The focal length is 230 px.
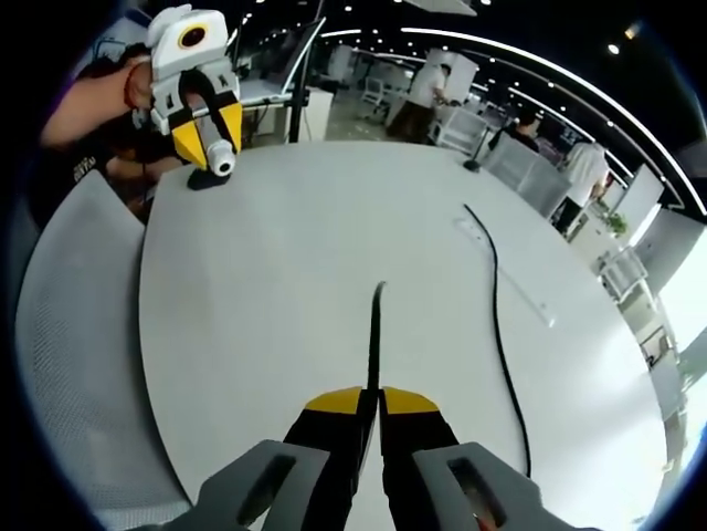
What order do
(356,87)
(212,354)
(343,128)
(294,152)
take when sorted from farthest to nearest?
(356,87)
(343,128)
(294,152)
(212,354)

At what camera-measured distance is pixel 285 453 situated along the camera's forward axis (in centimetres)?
5.1

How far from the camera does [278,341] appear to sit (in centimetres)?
22.9

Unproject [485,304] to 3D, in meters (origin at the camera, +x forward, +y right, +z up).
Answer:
(0.333, 0.192, -0.047)

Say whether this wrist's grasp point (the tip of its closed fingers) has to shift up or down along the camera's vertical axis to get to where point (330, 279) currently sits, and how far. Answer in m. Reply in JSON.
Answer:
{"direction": "up", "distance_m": 0.056}

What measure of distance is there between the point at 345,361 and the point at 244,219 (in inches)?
10.54

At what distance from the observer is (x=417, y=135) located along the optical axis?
3082 millimetres

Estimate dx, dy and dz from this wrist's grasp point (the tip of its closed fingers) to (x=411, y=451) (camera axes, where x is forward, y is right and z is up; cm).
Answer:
(-6.8, 1.1, 0.6)

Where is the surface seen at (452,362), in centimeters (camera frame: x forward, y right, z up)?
(25.7, 10.8, -10.5)

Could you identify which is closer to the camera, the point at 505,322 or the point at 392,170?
the point at 505,322

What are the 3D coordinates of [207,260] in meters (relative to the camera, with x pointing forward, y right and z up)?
(0.269, -0.213, 0.020)

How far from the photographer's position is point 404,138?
3.270 m

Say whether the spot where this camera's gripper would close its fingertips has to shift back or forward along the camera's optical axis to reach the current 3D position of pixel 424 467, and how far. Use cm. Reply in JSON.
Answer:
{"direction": "back", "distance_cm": 7.9}

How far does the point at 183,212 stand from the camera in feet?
1.037

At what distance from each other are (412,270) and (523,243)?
0.390 meters

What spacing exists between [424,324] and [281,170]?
425 mm

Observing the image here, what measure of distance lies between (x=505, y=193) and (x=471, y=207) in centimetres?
36.5

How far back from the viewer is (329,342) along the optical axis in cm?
24.3

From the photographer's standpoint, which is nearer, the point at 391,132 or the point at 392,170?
the point at 392,170

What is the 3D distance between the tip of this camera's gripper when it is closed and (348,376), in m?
0.107

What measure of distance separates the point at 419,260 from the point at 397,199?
0.174 metres

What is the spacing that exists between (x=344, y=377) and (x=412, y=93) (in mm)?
3787

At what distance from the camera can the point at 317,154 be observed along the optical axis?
54.9 centimetres

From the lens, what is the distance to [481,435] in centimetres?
19.8

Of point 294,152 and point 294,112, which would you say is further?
point 294,112

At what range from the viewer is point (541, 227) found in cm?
65.3

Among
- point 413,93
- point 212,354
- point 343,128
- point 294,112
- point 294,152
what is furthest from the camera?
point 343,128
